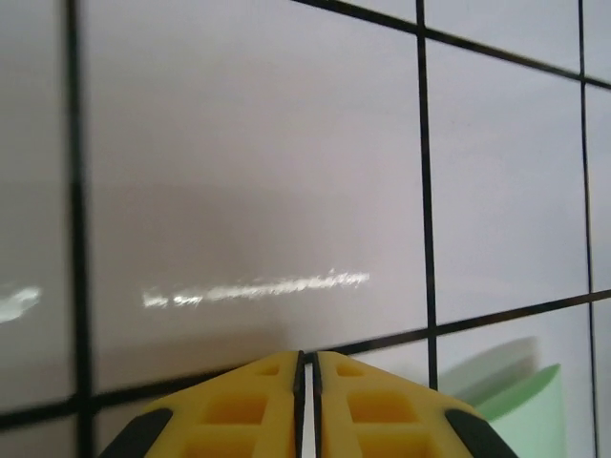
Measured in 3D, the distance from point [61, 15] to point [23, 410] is 0.081 m.
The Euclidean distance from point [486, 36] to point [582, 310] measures 0.125 m.
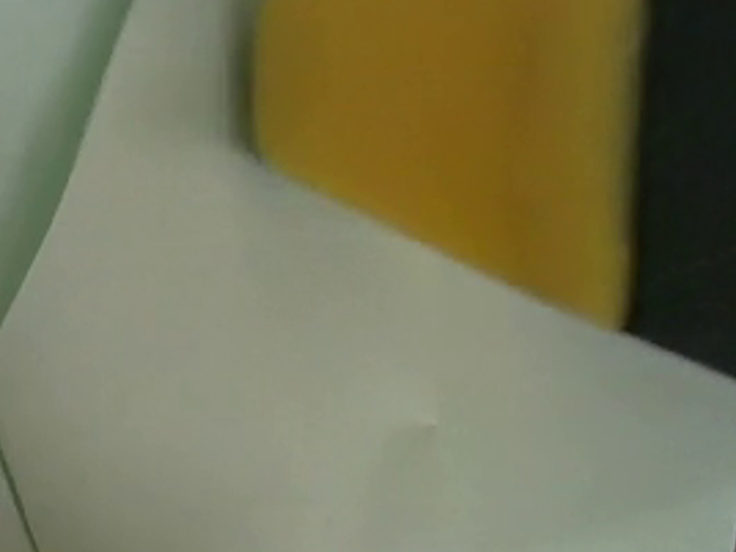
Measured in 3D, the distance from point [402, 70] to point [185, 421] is 0.036 m.
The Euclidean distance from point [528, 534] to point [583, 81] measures 0.065 m.
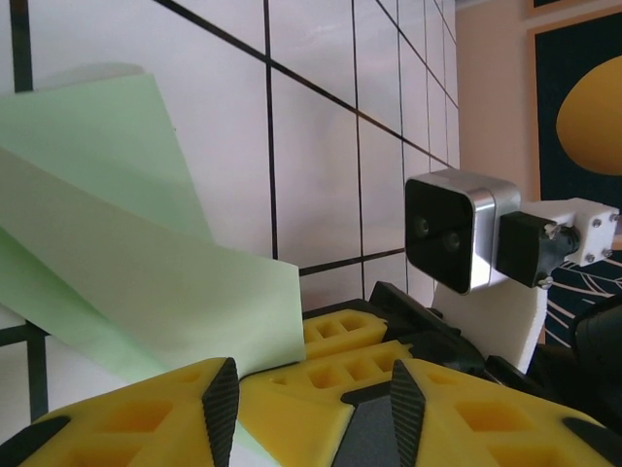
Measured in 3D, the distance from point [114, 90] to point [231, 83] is 0.054 m.
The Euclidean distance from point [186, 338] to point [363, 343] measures 0.068 m.
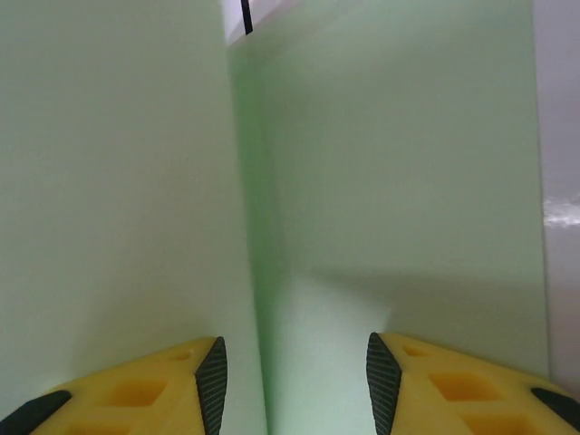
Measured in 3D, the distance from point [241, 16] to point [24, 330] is 0.110 m.
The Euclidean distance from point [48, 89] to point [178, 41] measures 0.033 m.
